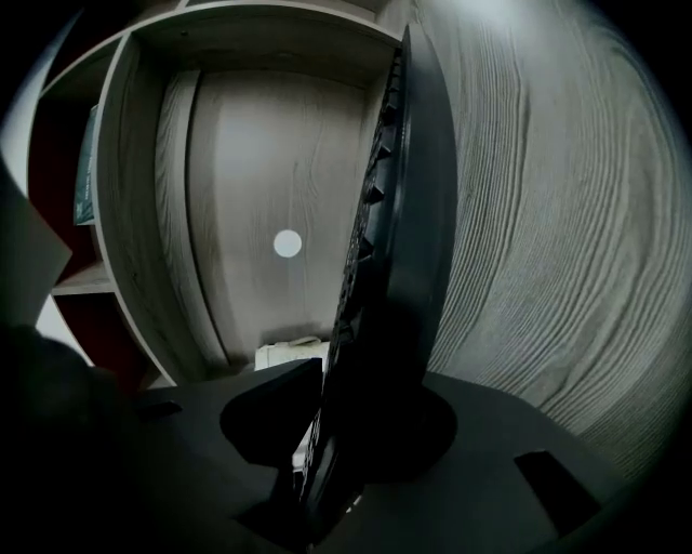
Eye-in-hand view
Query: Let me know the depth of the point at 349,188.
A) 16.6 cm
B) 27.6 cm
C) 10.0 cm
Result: B) 27.6 cm
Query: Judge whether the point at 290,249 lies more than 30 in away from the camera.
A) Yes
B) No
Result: B) No
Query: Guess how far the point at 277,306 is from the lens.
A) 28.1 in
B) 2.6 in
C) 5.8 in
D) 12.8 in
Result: D) 12.8 in
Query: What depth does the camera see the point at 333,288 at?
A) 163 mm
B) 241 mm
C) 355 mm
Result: C) 355 mm
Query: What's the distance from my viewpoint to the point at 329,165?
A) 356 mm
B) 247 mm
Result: B) 247 mm
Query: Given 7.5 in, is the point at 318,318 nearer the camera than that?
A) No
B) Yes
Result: A) No
